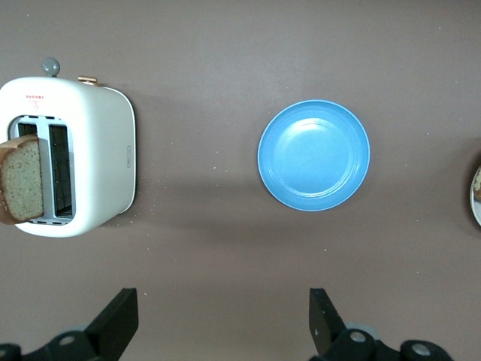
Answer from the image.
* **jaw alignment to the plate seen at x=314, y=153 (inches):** right: 6, up: 3
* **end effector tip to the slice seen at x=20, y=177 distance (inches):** 13
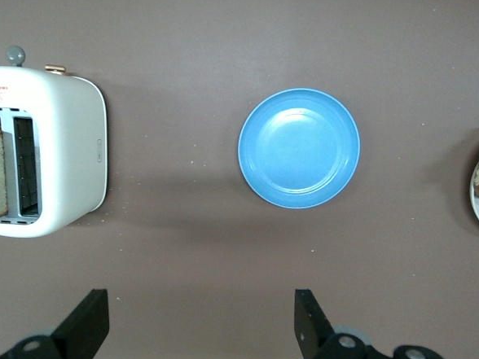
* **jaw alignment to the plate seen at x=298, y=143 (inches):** right: 5, up: 3
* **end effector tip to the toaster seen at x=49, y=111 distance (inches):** 13
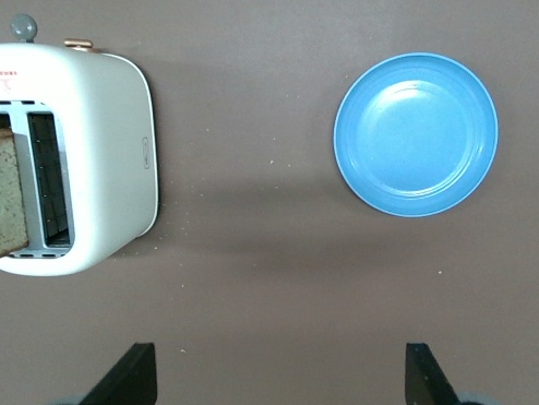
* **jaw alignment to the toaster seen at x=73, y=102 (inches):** left: 8, up: 5
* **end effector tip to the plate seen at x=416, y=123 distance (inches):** 16
